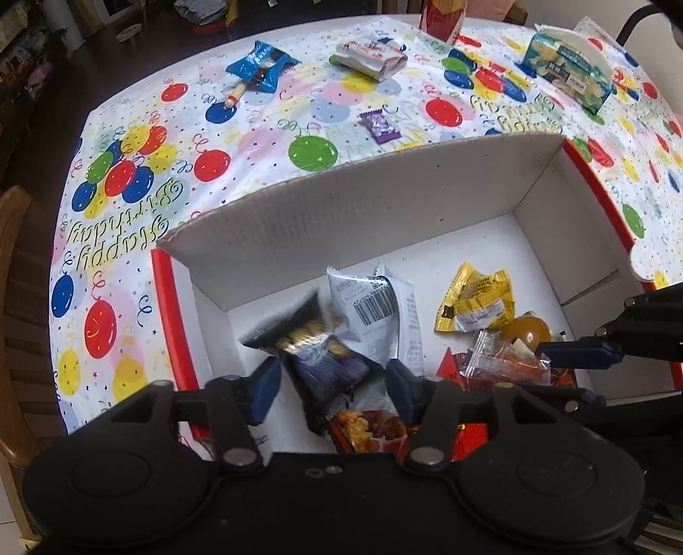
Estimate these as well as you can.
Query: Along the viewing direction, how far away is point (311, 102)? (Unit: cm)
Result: 31.6cm.
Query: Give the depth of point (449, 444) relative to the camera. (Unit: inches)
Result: 2.4in.
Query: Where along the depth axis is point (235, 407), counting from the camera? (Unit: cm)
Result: 8.1cm.
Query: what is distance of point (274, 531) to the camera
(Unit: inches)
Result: 1.6in.
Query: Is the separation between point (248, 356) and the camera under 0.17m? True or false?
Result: False.
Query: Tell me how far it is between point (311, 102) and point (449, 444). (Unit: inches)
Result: 14.1in.
